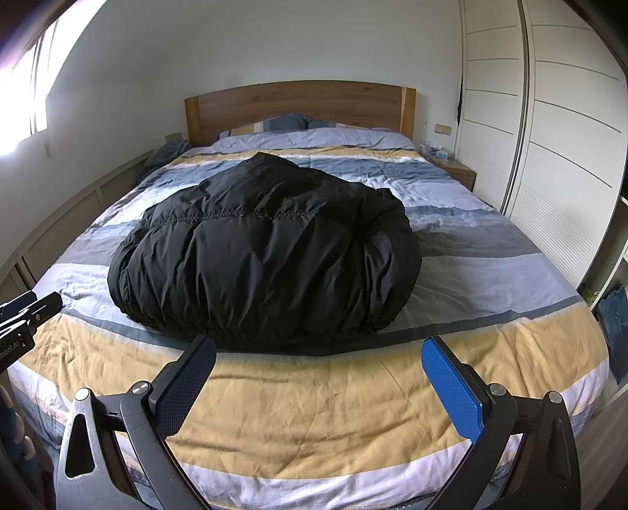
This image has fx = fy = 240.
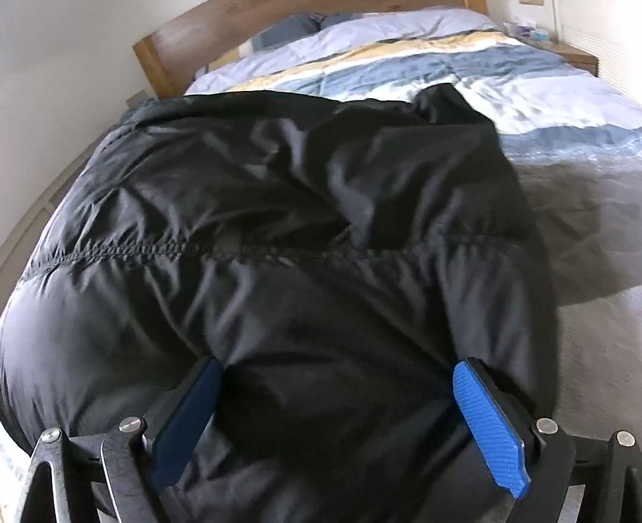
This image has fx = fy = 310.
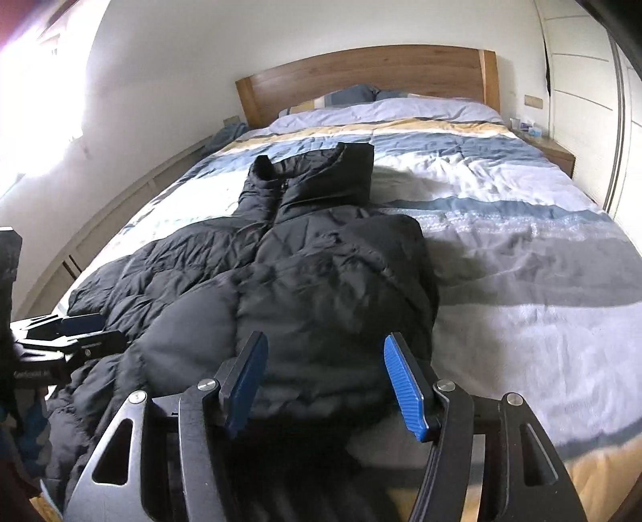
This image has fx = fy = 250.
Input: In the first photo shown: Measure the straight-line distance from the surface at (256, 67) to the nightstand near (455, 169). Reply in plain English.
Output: 175.2 centimeters
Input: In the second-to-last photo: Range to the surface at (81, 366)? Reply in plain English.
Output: Its depth is about 10.4 centimeters.
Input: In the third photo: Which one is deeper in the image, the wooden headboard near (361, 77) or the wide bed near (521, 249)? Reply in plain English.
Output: The wooden headboard lies farther out.
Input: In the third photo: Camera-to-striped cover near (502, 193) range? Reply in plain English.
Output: Somewhere near 41.6 centimeters.
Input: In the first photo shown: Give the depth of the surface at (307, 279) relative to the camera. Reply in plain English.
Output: It's roughly 27.9 centimeters from the lens.
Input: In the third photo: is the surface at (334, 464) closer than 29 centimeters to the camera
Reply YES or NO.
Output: YES
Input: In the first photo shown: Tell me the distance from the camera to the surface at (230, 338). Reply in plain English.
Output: Its depth is about 30.2 centimeters.
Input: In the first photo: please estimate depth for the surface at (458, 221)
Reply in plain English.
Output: It's roughly 61.8 centimeters from the lens.
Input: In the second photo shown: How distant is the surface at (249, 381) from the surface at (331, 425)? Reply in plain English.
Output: Roughly 3.4 centimeters in a straight line.
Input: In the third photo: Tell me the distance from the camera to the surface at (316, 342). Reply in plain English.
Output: Around 16.7 centimeters.
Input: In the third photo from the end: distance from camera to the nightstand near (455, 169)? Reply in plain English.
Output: Estimated at 156.9 centimeters.
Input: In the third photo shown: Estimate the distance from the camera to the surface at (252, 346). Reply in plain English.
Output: The surface at (252, 346) sits about 10.1 centimeters away.
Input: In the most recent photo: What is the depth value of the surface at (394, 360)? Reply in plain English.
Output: Close to 10.0 centimeters.
